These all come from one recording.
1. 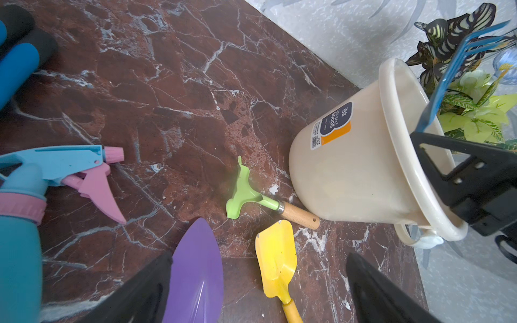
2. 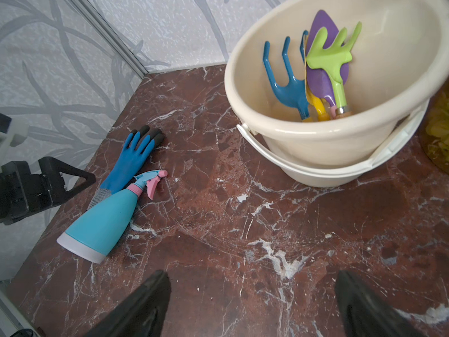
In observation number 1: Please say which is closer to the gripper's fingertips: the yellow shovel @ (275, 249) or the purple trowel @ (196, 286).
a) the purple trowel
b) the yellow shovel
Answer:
a) the purple trowel
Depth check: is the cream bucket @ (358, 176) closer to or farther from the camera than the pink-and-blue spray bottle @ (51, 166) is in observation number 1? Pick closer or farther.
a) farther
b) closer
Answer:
a) farther
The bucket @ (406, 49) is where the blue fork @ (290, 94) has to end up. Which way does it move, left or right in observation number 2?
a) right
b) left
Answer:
a) right
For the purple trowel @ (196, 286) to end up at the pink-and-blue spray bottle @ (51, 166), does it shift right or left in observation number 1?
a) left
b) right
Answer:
a) left
